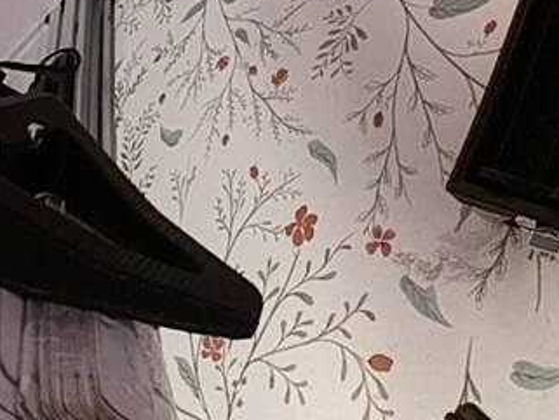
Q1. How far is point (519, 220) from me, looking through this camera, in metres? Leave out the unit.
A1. 0.194

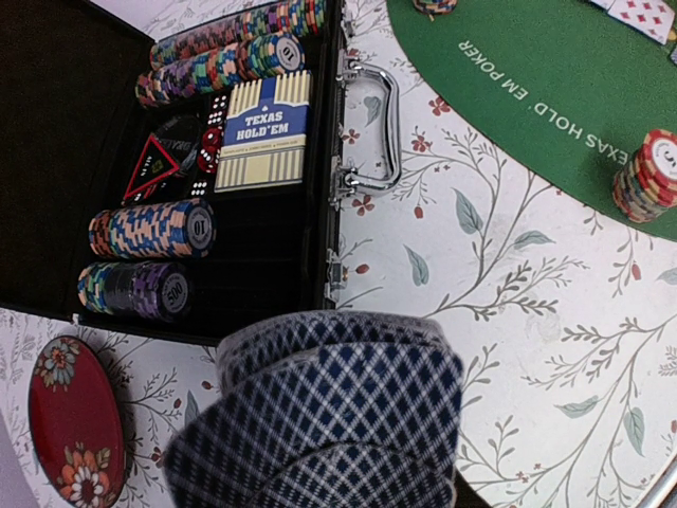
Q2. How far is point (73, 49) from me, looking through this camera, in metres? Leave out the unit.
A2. 0.240

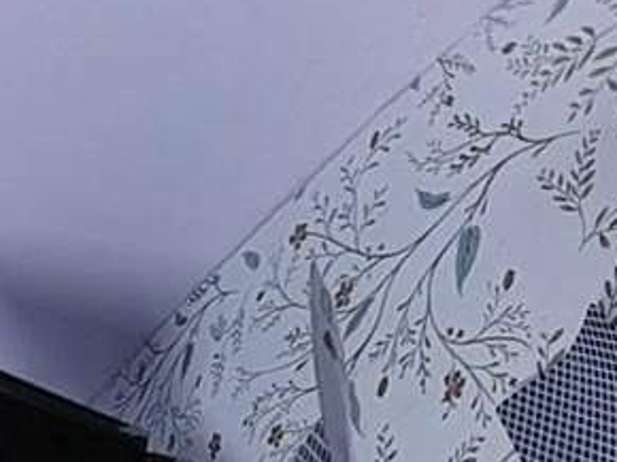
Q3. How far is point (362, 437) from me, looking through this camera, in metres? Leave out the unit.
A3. 0.335

